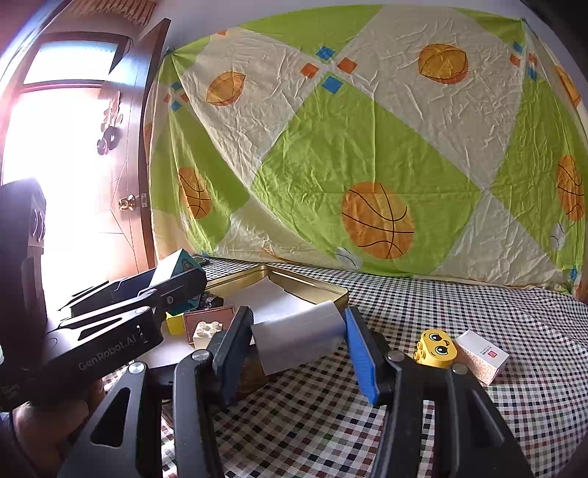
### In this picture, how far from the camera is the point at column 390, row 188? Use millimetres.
approx. 413 mm

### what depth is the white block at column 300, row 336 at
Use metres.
approx. 0.104 m

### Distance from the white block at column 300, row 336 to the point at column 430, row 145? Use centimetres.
approx. 44.5 cm

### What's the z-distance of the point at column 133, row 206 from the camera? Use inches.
approx. 28.2 in

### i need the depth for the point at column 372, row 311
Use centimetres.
approx. 35.1 cm

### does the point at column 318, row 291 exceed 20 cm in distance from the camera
yes

